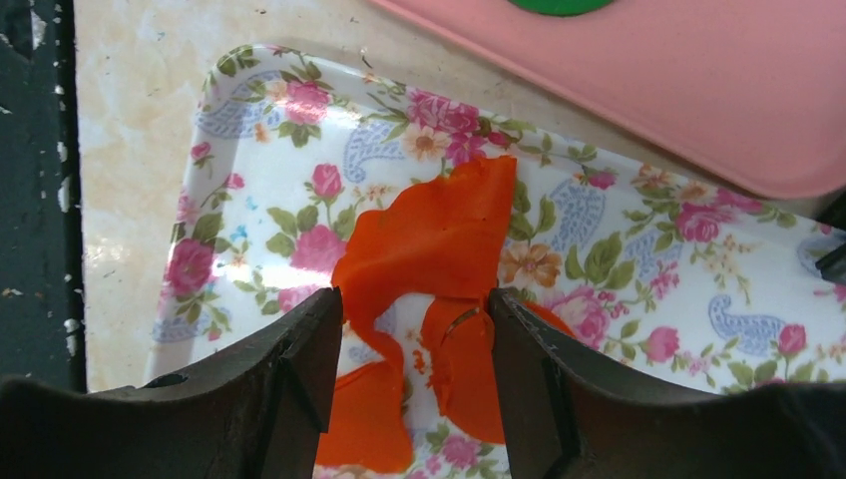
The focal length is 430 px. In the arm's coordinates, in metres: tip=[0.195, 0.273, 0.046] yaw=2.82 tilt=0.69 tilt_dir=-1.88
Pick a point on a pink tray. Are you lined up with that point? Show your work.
Pink tray: at (714, 75)
Spot straight below the gripper: (413, 285)
Offset right in the picture ≈ 0.113 m
Offset up in the picture ≈ 0.081 m
Picture right, in the arm's axes = (cos(yaw), sin(yaw)) = (cos(2.82), sin(2.82)) = (-0.949, 0.316)
Picture up, in the arm's axes = (-sin(yaw), cos(yaw)) = (-0.316, -0.949)
Move = offset right * picture right + offset up * picture up = 0.113 * (-0.949, 0.316) + 0.081 * (-0.316, -0.949) = (-0.133, -0.041) m
New position = tip + move = (0.195, 0.273) + (-0.133, -0.041) = (0.062, 0.232) m
Distance to move = sqrt((-0.133)^2 + (-0.041)^2) = 0.139 m
Lined up (within 0.02 m)? 0.139 >= 0.02, so no
